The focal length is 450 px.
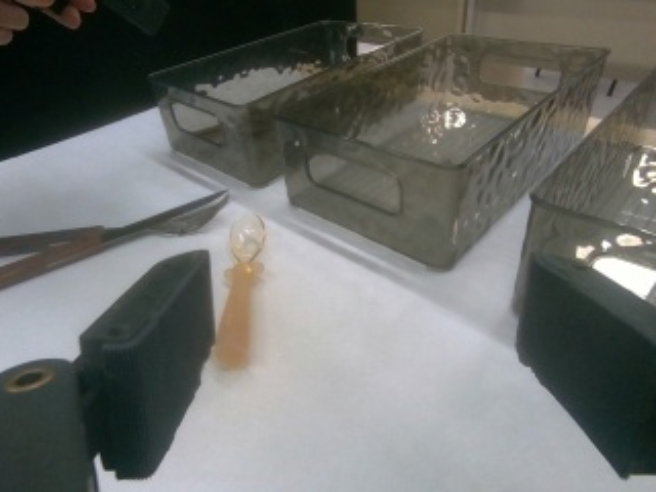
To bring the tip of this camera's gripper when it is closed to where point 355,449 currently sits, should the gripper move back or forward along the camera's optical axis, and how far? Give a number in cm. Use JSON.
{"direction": "forward", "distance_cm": 8.9}

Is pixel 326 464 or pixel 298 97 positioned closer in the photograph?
pixel 326 464

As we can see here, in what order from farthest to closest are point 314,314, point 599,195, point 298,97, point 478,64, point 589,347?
point 478,64 → point 298,97 → point 599,195 → point 314,314 → point 589,347

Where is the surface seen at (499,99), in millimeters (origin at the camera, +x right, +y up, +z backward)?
(180, 154, -467)

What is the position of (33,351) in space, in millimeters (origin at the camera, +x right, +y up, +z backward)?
(-178, -64, -265)

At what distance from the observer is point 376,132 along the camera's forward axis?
1.410ft

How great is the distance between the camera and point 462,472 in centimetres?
19.0

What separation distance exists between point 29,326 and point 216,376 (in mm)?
138

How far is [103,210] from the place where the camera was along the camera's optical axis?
389 millimetres

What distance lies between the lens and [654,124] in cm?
37.8

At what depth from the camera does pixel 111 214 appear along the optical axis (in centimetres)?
38.2

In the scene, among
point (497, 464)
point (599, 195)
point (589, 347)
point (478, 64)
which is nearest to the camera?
point (589, 347)

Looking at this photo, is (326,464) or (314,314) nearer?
(326,464)

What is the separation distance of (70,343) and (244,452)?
0.139m

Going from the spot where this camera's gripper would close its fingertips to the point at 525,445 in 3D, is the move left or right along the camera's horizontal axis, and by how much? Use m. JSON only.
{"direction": "right", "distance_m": 0.080}

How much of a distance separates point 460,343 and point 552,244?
2.78 inches

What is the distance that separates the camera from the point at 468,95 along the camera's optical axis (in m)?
0.487

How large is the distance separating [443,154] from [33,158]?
1.437 feet

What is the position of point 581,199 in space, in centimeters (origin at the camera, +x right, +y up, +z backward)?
(16.9, 3.1, -29.6)

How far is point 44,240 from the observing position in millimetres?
344

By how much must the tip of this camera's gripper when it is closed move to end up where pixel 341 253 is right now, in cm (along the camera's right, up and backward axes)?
(0.1, 0.4, -20.2)

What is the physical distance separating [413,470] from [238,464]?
7.8 cm

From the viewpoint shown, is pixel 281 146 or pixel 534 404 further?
pixel 281 146

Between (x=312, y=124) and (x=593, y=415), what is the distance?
12.36 inches

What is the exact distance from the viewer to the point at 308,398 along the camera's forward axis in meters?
0.225

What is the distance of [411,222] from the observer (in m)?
0.282

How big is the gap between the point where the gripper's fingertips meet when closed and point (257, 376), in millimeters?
147
